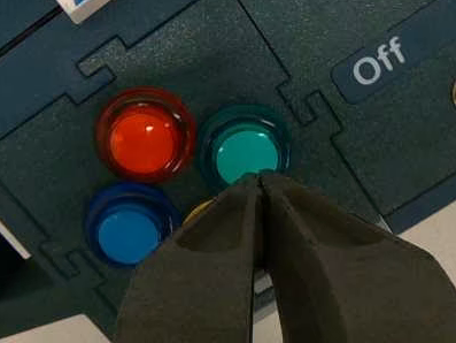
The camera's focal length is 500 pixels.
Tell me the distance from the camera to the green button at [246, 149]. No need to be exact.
16 centimetres.
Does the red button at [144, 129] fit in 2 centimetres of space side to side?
No.
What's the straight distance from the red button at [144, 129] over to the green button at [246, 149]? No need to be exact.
3 centimetres.
